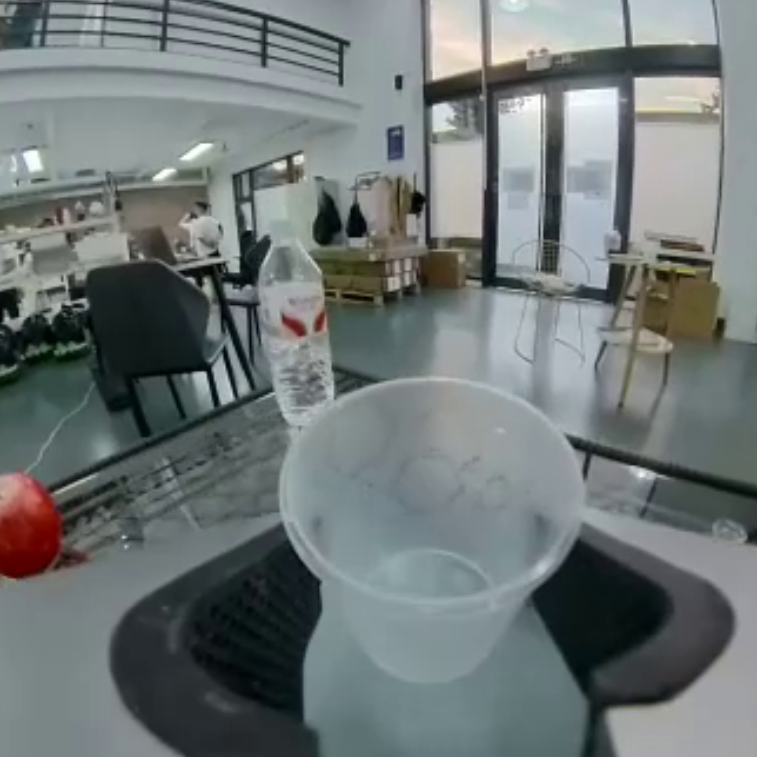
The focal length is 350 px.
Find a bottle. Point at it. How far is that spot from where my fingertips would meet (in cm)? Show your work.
Where the fingertips would meet: pixel (442, 505), depth ≈ 11.0 cm
Bottle: pixel (295, 306), depth ≈ 34.2 cm
Ahead = object depth − fingertip depth = 34.2 − 11.0 = 23.2 cm
Right of the fingertips ≈ -13.0 cm
Down from the fingertips ≈ -8.9 cm
Distance = √(ahead² + right² + down²) = √(23.2² + (-13.0)² + (-8.9)²) = 28.0 cm
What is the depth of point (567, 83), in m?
3.161
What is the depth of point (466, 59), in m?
3.673
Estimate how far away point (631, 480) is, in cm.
29.5
